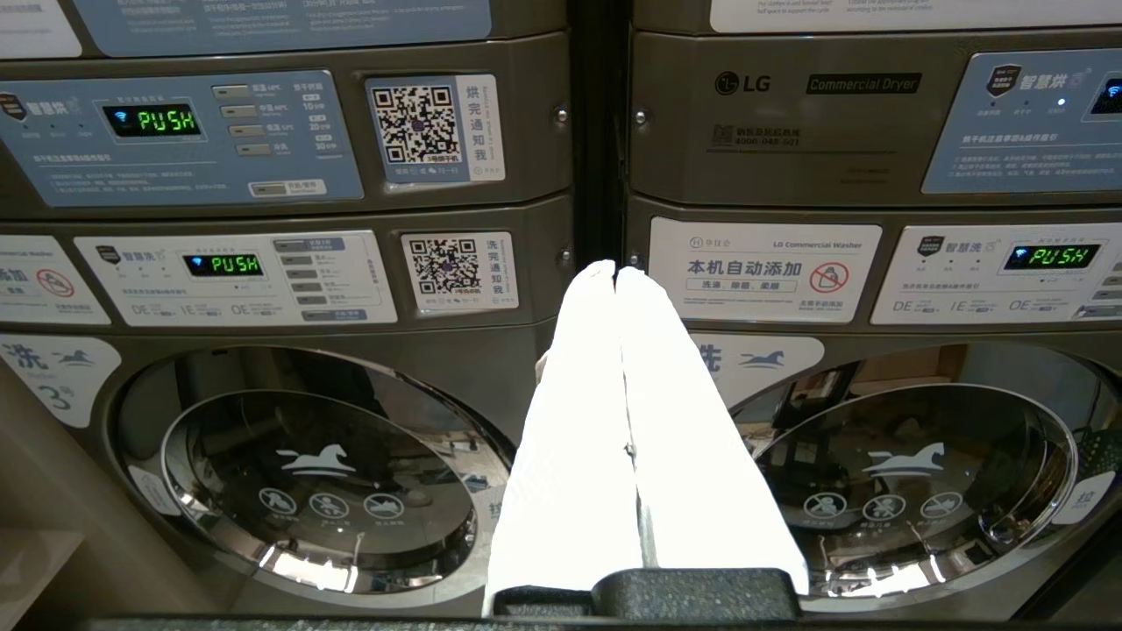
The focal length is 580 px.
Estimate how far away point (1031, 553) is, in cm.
81.2
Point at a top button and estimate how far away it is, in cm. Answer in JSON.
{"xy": [223, 90], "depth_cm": 44.4}
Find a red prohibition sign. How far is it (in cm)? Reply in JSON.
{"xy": [831, 272], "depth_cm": 52.4}
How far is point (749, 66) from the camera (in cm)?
41.7
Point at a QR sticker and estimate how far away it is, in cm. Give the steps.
Pixel: (461, 264)
Edge pixels: (410, 272), (513, 270)
Size in the image = √((513 − 410)² + (272 − 270)²) = 103 px
Actual size ≈ 9.9 cm
Depth = focal length × actual size ÷ size in the image = 580 × 9.9 ÷ 103 = 55.7 cm
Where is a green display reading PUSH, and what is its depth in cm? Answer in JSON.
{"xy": [208, 265], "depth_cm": 55.2}
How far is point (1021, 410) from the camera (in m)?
0.644
